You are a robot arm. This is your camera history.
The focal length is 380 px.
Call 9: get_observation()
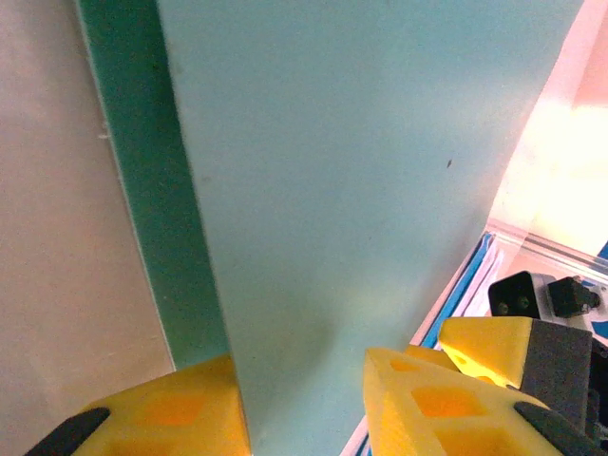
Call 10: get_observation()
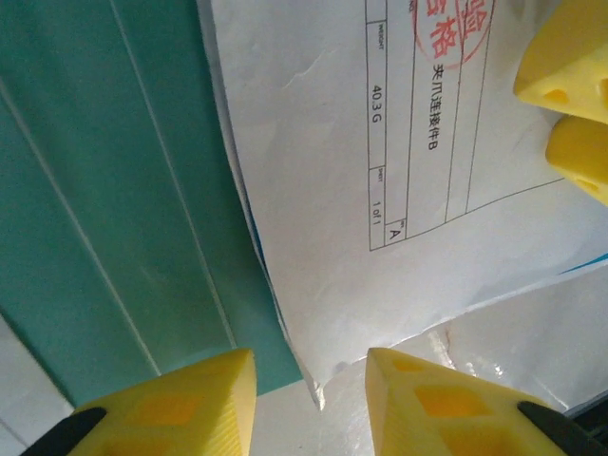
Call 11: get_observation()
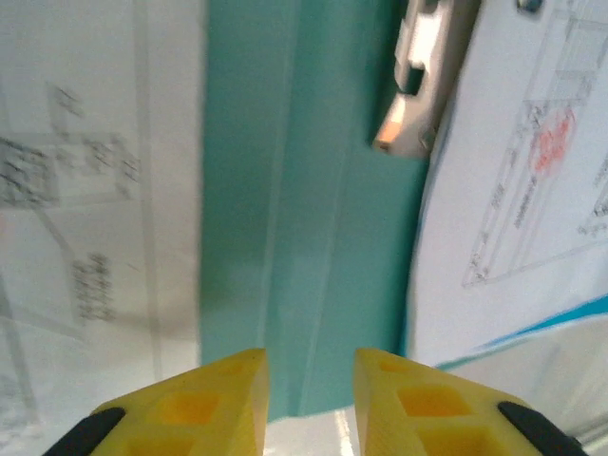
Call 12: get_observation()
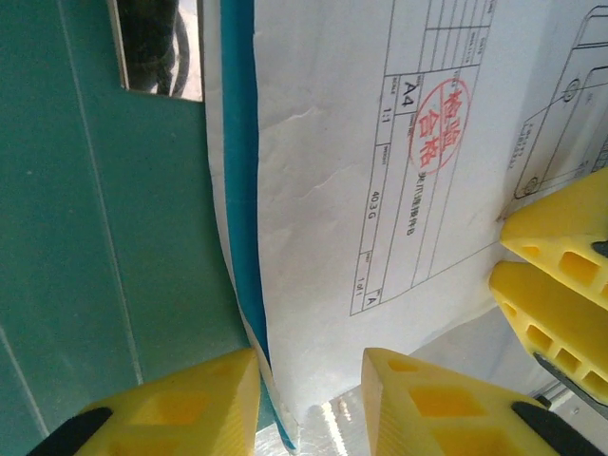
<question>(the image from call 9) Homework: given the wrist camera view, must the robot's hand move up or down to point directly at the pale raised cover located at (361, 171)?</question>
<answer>Up.</answer>
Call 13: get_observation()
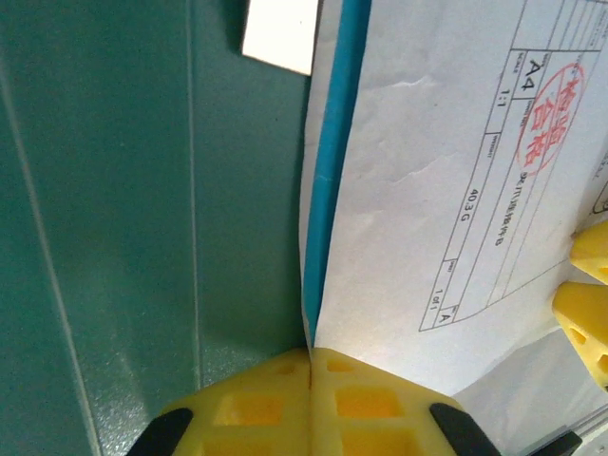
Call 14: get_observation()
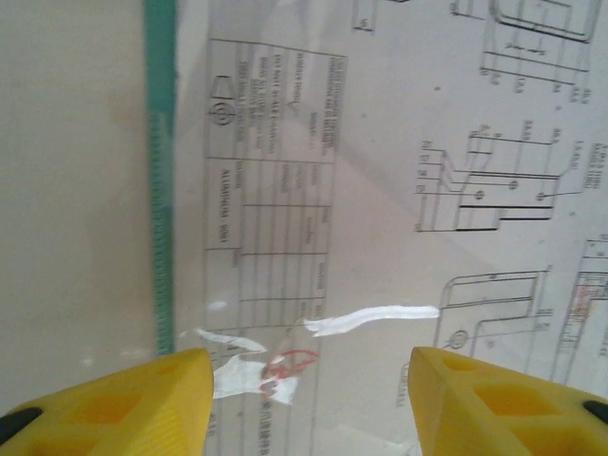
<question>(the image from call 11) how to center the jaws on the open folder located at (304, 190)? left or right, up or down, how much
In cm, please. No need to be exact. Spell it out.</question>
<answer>Left by zero centimetres / up by four centimetres.</answer>
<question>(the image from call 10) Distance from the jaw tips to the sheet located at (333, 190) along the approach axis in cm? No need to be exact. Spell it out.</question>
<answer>Two centimetres.</answer>
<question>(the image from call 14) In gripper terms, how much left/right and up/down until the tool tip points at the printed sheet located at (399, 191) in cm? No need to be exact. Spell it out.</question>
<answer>Right by three centimetres / up by three centimetres.</answer>
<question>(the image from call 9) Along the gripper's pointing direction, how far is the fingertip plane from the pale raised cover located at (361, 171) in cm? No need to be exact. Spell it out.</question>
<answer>Three centimetres.</answer>
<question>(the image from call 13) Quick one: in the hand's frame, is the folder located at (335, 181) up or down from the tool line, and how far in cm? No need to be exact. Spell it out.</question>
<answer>Up by five centimetres.</answer>
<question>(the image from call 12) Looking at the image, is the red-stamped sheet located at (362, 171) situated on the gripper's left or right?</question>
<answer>Right.</answer>
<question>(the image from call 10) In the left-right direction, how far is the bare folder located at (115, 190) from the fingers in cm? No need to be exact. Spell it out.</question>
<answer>Left by four centimetres.</answer>
